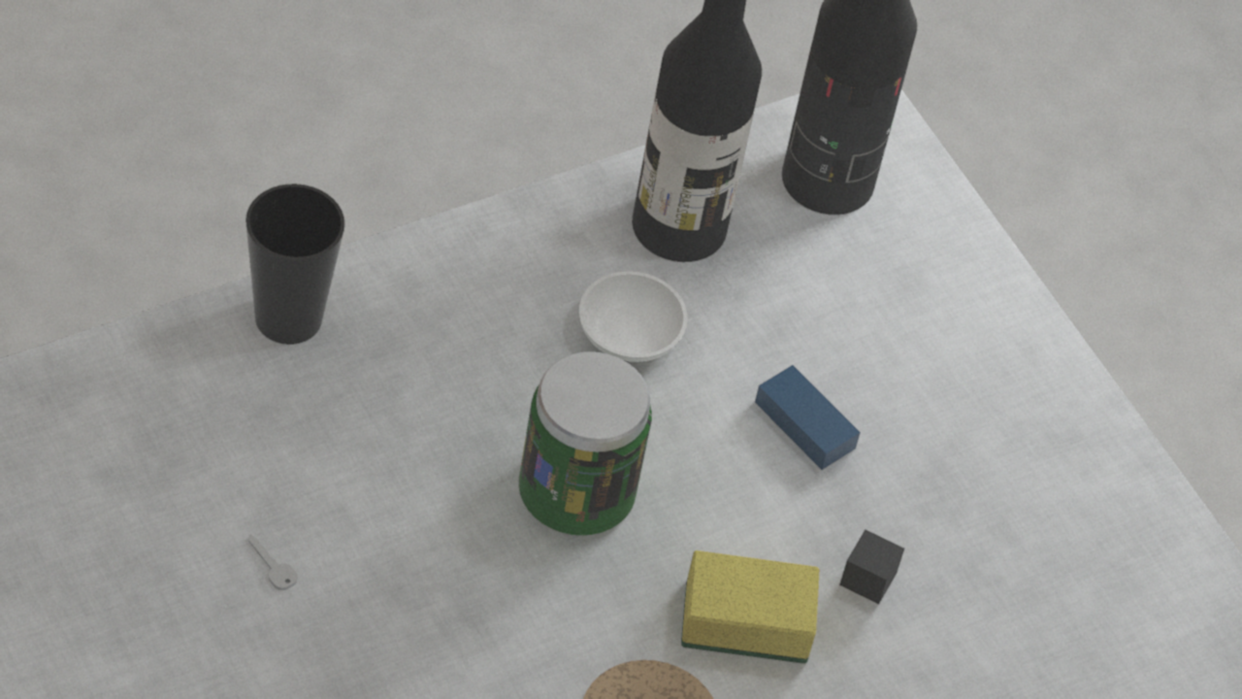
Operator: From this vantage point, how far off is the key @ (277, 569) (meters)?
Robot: Roughly 2.54 metres
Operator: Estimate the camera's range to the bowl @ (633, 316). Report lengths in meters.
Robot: Roughly 2.72 metres
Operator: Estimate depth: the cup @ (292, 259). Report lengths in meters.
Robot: Roughly 2.57 metres
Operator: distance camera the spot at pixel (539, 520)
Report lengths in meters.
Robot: Roughly 2.59 metres
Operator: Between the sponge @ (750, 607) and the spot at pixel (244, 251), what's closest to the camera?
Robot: The sponge @ (750, 607)
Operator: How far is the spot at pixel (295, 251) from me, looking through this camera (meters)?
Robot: Roughly 2.66 metres
